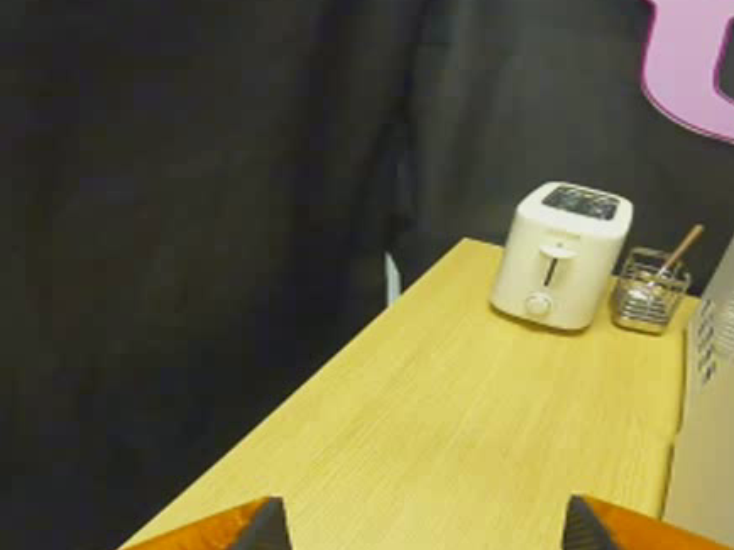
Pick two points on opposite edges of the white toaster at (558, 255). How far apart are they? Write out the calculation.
True size: about 13.5 cm
Edge pixels: (505, 237), (611, 273)
Apparent size = sqrt((611 - 505)^2 + (273 - 237)^2) = 112 px
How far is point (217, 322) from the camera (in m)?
0.616
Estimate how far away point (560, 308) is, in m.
0.634
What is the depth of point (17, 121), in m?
0.305
